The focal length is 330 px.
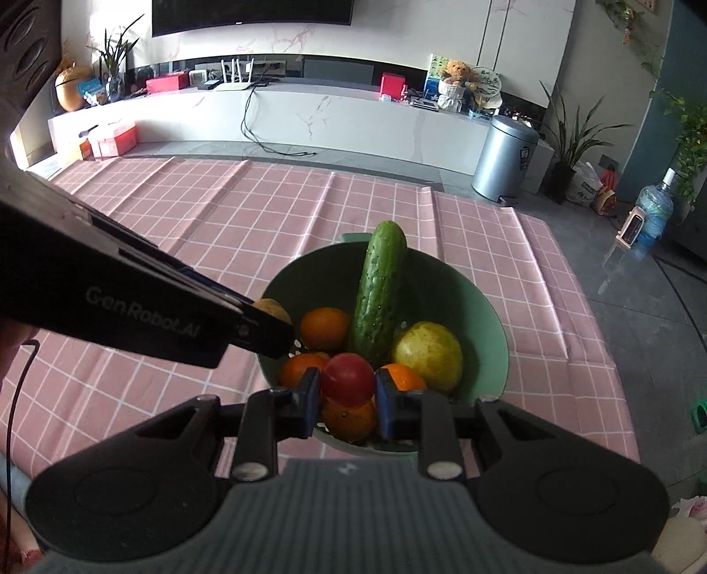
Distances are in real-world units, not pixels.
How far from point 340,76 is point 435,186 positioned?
888 mm

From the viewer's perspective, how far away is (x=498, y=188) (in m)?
1.44

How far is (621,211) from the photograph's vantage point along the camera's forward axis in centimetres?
171.7

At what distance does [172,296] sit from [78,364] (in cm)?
32.3

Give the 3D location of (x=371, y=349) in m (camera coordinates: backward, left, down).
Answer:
(-0.269, -0.019, 0.043)

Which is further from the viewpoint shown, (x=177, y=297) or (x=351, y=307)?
(x=351, y=307)

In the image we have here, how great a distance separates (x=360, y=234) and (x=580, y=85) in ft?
6.85

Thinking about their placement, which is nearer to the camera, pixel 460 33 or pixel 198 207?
pixel 198 207

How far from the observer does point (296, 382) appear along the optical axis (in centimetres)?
24.0

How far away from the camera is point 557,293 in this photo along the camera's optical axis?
41.9 cm

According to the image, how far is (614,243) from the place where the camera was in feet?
4.83

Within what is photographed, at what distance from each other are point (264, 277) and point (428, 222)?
10.45 inches

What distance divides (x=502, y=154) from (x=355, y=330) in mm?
1437

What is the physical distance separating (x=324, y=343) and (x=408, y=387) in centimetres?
9.0

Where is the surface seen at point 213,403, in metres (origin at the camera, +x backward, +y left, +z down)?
(-0.084, 0.038, 0.030)

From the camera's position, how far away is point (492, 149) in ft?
4.45

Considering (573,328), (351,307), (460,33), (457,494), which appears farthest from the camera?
(460,33)

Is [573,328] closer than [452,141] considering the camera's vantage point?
Yes

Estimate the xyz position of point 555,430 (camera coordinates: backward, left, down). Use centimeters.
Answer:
(-6.5, -5.1, 3.3)

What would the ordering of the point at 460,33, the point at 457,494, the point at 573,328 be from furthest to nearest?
the point at 460,33, the point at 573,328, the point at 457,494

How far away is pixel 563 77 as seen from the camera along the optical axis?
1.30 metres

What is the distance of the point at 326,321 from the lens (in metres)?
0.29

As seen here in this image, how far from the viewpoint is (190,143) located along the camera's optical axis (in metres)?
1.62
